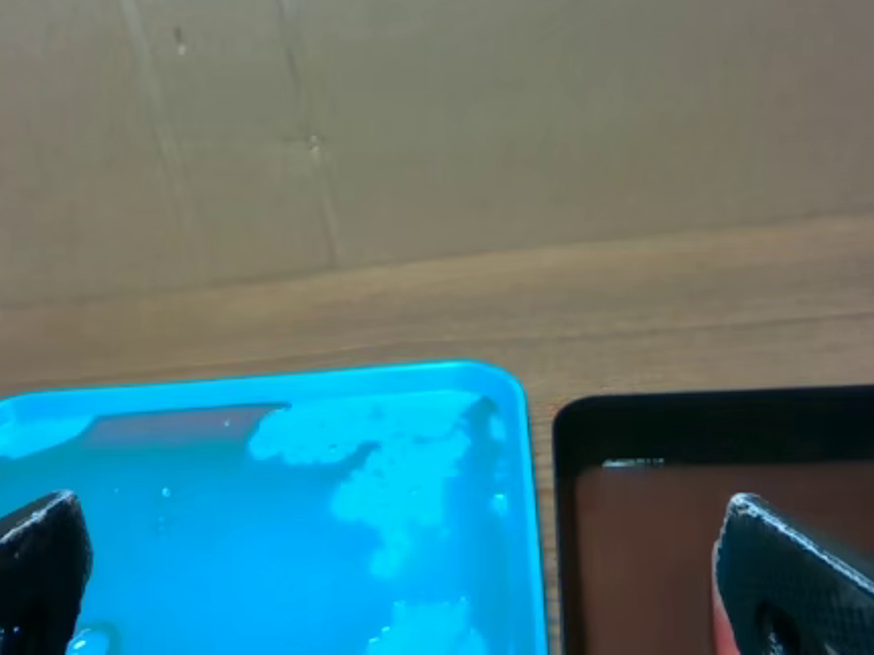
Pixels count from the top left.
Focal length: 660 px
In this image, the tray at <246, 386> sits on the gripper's left.
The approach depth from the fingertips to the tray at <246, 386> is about 321 mm.
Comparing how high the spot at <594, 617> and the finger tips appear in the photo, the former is lower.
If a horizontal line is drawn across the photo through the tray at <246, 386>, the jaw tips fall below it.
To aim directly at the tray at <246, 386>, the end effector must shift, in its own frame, down.
